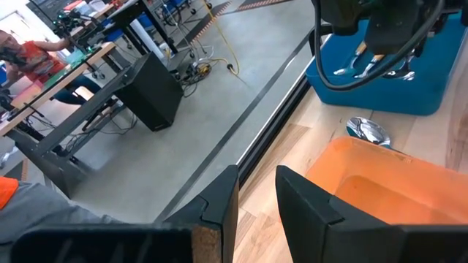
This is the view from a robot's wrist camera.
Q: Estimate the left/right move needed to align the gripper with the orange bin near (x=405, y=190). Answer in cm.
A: Right by 18.1 centimetres.
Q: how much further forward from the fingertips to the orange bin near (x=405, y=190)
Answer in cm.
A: Roughly 13.2 centimetres.
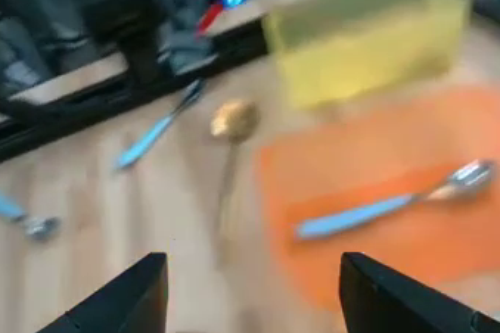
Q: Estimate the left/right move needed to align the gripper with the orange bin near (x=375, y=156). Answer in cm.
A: Right by 12.1 centimetres.
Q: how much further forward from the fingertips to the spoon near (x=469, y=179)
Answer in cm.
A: Roughly 24.5 centimetres.
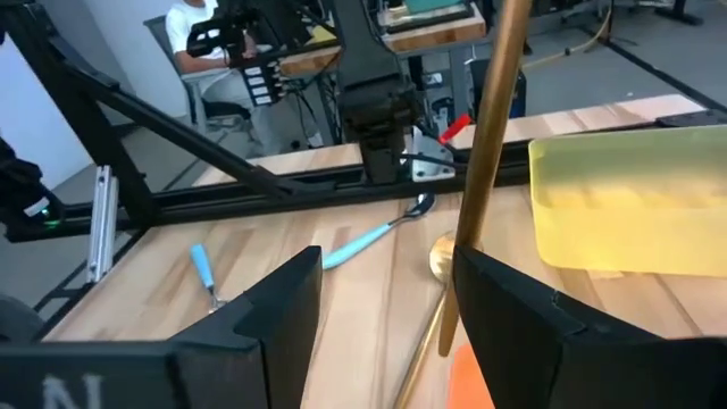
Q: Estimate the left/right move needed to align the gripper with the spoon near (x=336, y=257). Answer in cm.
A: Left by 3.6 centimetres.
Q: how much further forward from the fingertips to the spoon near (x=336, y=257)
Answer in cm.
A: Roughly 24.2 centimetres.
